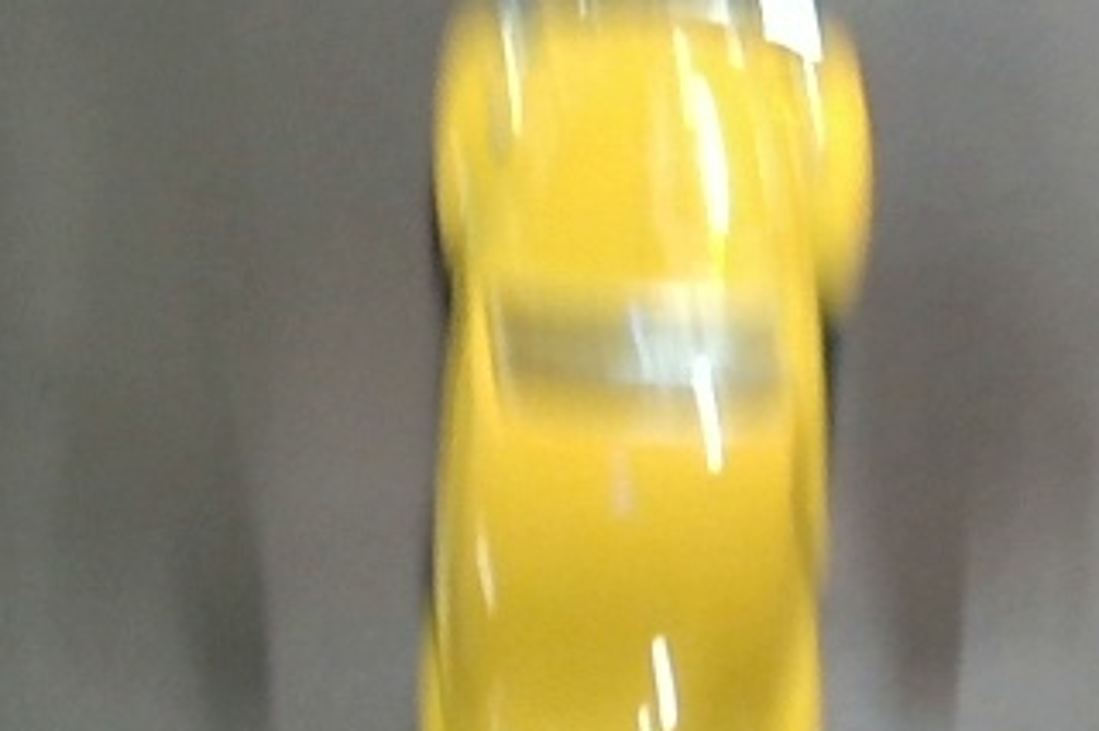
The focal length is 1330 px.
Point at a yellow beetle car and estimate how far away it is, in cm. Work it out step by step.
Location: (650, 111)
Edges: (443, 445), (825, 455)
Size in pixels = √((825 − 443)² + (455 − 445)²) = 382 px
Real size ≈ 3.9 cm
Depth = focal length × real size ÷ size in pixels = 1330 × 3.9 ÷ 382 = 13.6 cm
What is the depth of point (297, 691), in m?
0.168
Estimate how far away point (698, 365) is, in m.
0.130
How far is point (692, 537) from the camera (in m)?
0.130
